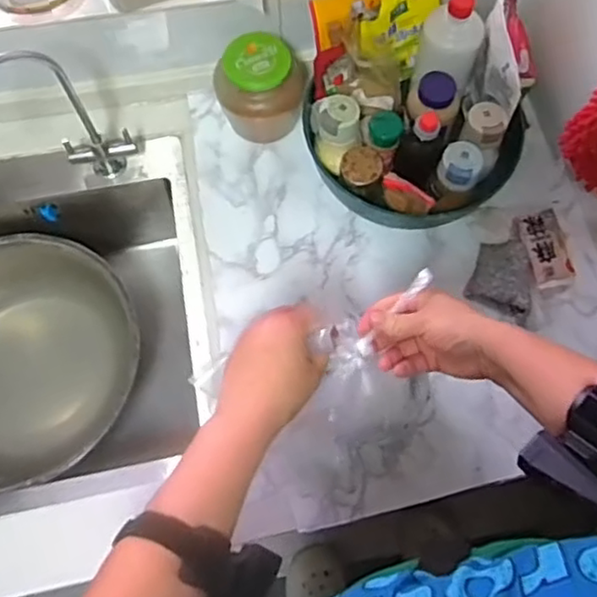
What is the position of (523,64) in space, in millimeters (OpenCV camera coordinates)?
(296, -306, 808)

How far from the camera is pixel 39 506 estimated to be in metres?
0.760

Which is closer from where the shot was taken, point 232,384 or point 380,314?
point 232,384

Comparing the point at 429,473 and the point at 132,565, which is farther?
the point at 429,473

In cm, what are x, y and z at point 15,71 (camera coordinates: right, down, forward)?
(-37.7, -30.5, 87.0)

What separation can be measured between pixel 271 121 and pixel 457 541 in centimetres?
104.2

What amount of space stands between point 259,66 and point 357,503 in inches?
20.40

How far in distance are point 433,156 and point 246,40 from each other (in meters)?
0.275

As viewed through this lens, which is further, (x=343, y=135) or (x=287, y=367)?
(x=343, y=135)

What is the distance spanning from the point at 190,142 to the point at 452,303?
0.463 m

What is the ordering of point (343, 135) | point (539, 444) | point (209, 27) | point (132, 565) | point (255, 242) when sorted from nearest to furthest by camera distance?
point (132, 565)
point (539, 444)
point (343, 135)
point (255, 242)
point (209, 27)

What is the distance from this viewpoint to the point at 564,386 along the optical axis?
528 millimetres

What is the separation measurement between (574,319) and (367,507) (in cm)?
34.0

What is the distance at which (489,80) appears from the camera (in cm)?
76.0

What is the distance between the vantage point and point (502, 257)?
0.806m

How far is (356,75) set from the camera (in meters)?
0.819

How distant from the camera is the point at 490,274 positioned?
815mm

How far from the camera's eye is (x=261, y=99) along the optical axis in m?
0.807

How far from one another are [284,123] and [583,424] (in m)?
0.523

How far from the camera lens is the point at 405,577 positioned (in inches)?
15.17

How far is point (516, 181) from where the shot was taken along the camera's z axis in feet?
2.819

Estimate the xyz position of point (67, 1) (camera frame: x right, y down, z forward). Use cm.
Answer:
(-26.9, -34.6, 74.2)

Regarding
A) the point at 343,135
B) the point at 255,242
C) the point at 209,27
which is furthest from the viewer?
the point at 209,27
